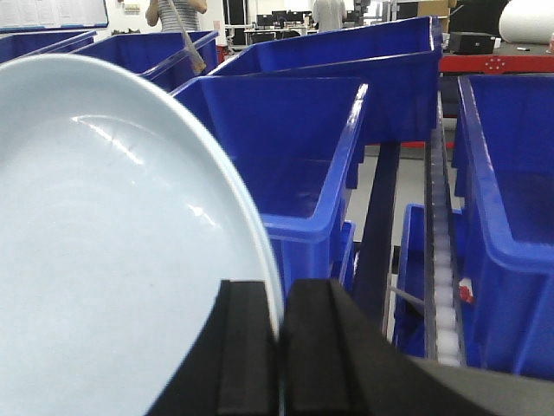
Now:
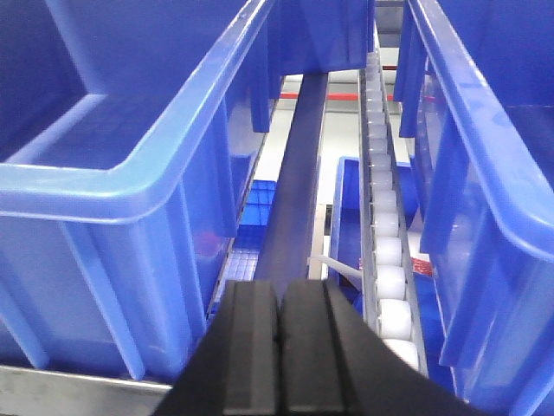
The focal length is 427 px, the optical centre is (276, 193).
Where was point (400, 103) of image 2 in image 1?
[455, 168]
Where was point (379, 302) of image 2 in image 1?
[435, 308]
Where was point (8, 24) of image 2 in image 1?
hidden
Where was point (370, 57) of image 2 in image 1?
[434, 130]
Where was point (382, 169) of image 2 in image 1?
[441, 219]
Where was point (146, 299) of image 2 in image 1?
hidden
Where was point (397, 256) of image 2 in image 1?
[449, 280]
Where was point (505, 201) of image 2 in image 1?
[490, 242]
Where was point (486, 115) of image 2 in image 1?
[491, 198]
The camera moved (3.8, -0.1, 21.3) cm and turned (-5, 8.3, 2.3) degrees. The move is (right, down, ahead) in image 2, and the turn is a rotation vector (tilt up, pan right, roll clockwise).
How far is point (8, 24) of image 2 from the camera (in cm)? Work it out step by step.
Match in image 1: hidden, so can't triangulate
Depth: about 52.6 cm
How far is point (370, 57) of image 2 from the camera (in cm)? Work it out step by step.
Match in image 1: (434, 130)
Lens distortion: small
With the camera's turn undone = (434, 130) rotated by (5, -8.3, -2.3) degrees = (366, 90)
Disparity in y = 90 - 57 = 33 px
Pixels from centre = 90 - 193 = -103 px
Depth = (focal length * move down - pixels from centre * move ahead) / disparity = (427 * (-0.1) - (-103) * 21.3) / 33 = (-42.7 - (-2193.9)) / 33 = 2151.2 / 33 = 65.2 cm
